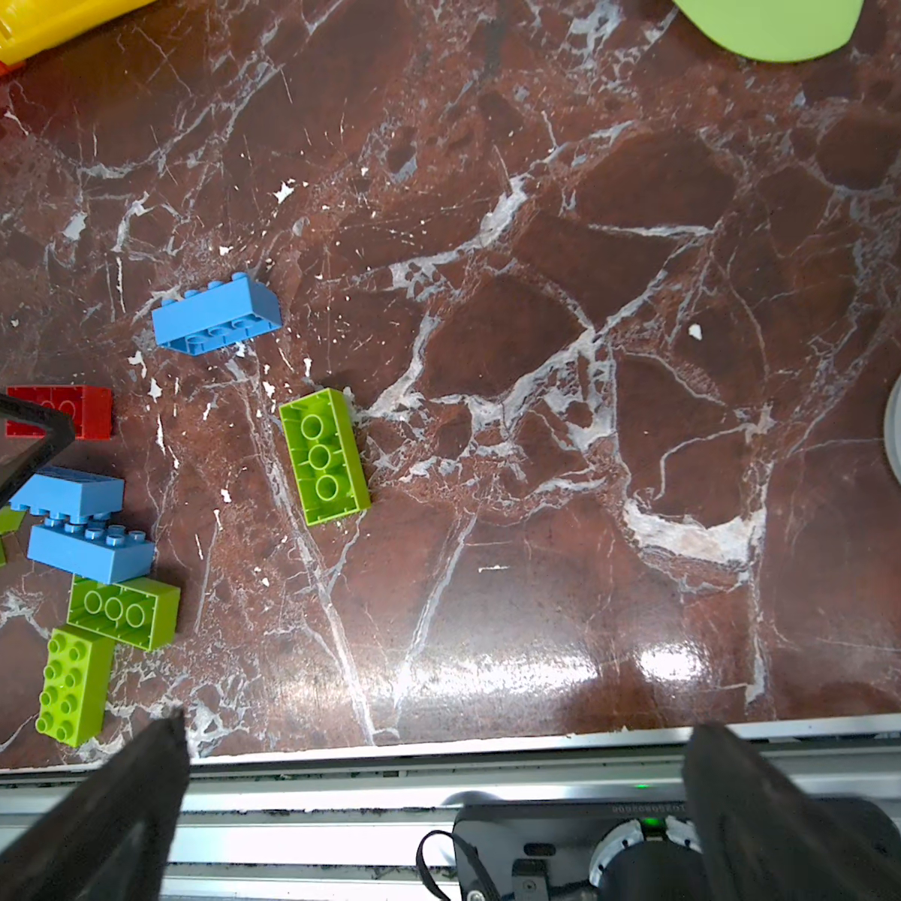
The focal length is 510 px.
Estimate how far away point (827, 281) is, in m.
0.235
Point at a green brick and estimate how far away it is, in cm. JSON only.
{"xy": [314, 417], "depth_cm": 27.9}
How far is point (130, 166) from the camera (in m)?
0.334
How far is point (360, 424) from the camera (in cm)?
29.3
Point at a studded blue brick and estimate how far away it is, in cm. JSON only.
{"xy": [224, 314], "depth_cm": 27.9}
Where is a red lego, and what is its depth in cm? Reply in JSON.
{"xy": [84, 402], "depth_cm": 31.3}
